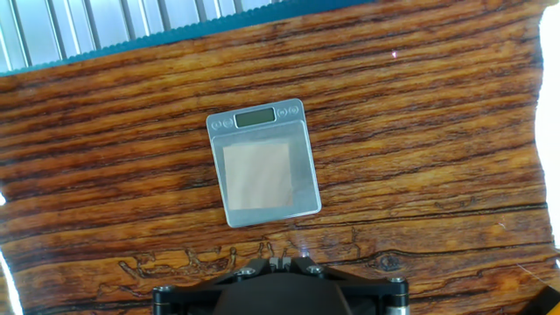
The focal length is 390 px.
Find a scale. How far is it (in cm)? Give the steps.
Position in the image: (259, 136)
Edges: (253, 107), (274, 220)
Size in pixels = √((274 - 253)² + (220 - 107)²) = 115 px
Real size ≈ 12.4 cm
Distance = focal length × real size / size in pixels = 390 × 12.4 / 115 = 42.1 cm
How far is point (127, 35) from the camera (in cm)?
42.9
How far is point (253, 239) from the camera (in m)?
0.45
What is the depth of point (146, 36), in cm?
42.8
